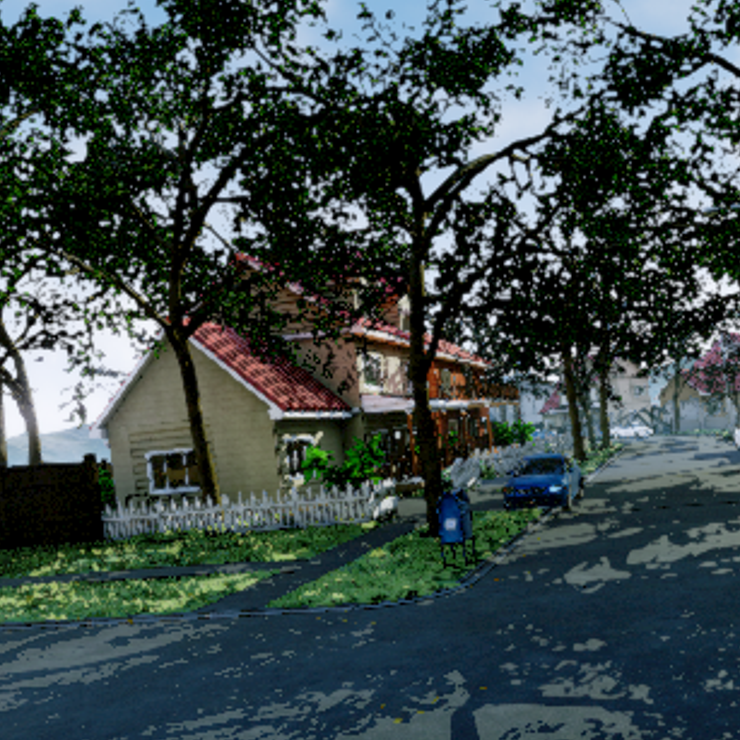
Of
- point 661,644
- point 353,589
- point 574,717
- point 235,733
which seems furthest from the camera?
point 353,589

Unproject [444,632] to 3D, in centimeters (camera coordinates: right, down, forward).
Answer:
(89, 314, 880)

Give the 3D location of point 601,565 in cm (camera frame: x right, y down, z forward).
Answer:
(368, 312, 1154)

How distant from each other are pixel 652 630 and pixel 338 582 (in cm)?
651

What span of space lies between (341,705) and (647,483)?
19.7 metres

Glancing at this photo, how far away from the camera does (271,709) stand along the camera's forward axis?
6986 mm

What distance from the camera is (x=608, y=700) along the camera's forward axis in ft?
19.2

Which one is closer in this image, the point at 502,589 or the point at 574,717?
the point at 574,717

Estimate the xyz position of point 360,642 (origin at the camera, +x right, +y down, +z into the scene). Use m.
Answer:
(-0.09, 3.25, 8.93)

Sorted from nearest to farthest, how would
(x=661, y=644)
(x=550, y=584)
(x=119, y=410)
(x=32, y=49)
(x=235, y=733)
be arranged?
(x=235, y=733)
(x=661, y=644)
(x=550, y=584)
(x=119, y=410)
(x=32, y=49)

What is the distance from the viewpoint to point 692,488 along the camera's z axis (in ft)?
68.8

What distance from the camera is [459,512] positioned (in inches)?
511

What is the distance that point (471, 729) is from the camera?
575 cm

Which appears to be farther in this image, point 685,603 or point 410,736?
point 685,603

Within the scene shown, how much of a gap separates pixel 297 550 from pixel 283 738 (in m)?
10.4

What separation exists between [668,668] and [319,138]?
414 inches

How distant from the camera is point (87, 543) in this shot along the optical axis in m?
22.7

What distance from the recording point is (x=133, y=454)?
27.1 m

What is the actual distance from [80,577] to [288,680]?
10709mm

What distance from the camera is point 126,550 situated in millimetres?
20041

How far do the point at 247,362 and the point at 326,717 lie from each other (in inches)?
816

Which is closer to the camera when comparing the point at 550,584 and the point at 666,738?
the point at 666,738

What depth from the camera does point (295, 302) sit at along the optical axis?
30.7 meters
